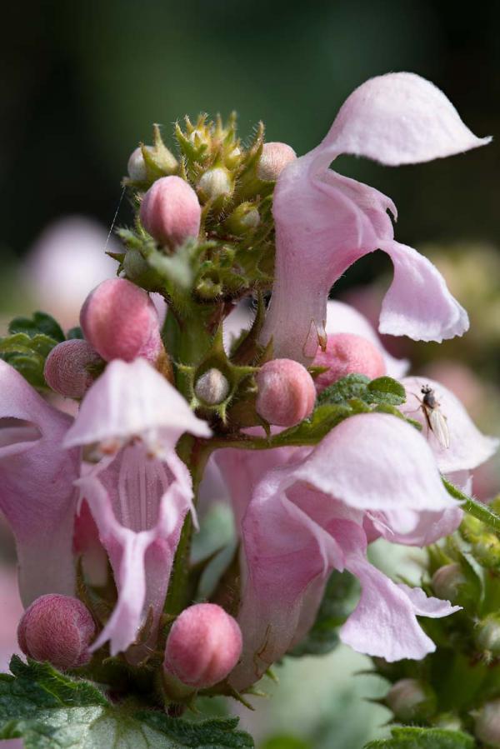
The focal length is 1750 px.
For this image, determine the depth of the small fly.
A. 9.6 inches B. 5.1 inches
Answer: B.
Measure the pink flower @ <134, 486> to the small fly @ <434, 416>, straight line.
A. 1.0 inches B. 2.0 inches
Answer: A.
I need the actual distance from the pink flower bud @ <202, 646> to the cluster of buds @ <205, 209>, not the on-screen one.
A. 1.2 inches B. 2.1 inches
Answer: A.
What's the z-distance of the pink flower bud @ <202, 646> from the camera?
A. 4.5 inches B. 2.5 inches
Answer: A.
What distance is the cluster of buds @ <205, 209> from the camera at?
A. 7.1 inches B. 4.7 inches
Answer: B.
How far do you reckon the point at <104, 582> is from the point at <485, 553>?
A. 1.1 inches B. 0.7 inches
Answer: A.
